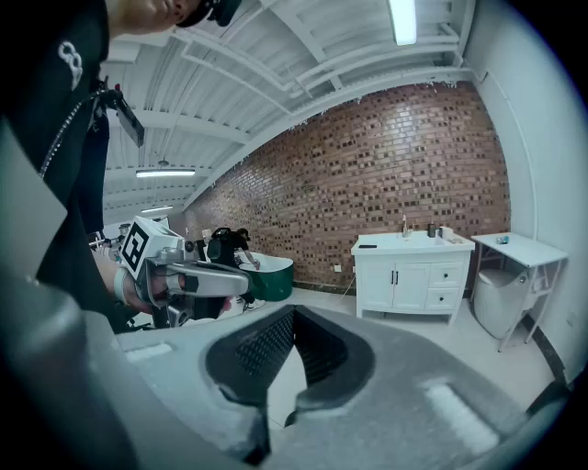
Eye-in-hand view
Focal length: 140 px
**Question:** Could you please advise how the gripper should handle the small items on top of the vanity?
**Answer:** Grip them gently one at a time and lift them straight up, so that nothing nearby gets knocked over.

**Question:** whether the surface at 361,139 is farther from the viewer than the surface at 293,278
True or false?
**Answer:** false

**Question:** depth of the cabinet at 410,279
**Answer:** 3.0 feet

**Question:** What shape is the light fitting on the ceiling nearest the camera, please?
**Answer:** It is a long, narrow rectangle.

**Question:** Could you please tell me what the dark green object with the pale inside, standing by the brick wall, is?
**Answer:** It looks like a freestanding bathtub.

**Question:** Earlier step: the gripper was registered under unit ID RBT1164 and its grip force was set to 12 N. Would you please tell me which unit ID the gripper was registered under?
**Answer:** The gripper was registered under unit ID RBT1164.

